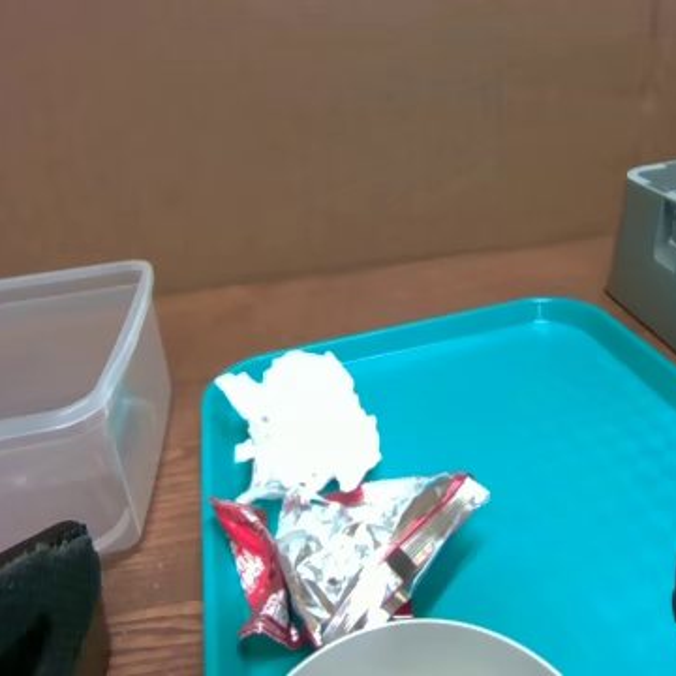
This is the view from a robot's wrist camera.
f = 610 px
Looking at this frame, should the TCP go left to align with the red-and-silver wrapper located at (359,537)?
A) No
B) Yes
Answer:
B) Yes
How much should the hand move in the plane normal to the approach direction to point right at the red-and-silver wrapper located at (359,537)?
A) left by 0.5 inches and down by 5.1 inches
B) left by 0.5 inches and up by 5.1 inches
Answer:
A) left by 0.5 inches and down by 5.1 inches
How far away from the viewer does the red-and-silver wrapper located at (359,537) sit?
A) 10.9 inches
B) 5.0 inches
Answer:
A) 10.9 inches
